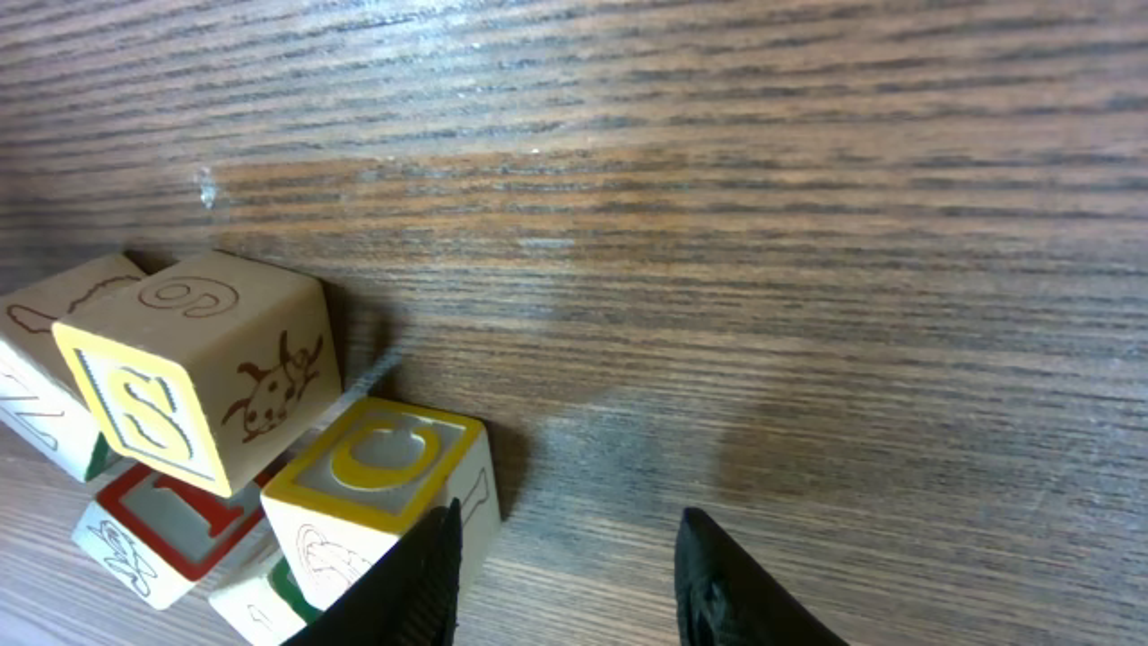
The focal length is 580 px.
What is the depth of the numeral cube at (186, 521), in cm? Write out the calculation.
Actual span ≈ 2.8 cm
Edge pixels: (133, 468), (222, 557)
Apparent span = √((222 - 133)² + (557 - 468)²) = 126 px
Depth = focal length × actual span / apparent span = 580 × 2.8 / 126 = 12.9 cm
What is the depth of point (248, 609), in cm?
12.3
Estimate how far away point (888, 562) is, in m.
0.096
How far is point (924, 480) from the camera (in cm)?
8.6
